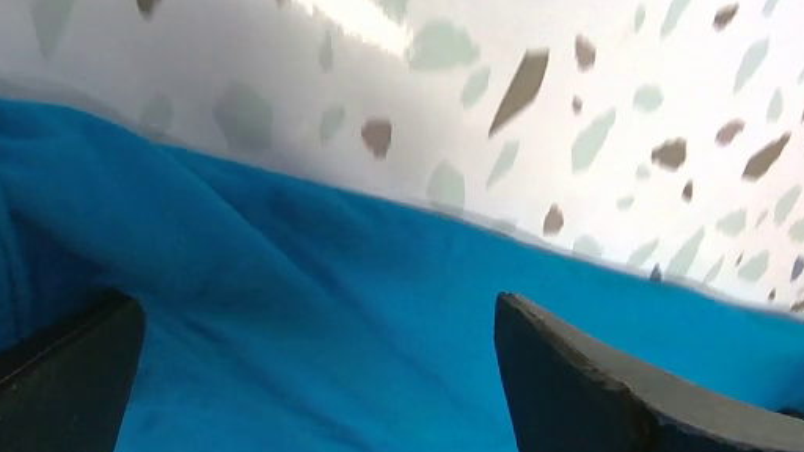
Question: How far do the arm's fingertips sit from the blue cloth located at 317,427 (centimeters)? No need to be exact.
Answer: around 6 centimeters

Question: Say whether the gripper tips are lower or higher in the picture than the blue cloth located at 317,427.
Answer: higher

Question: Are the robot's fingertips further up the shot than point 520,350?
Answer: yes

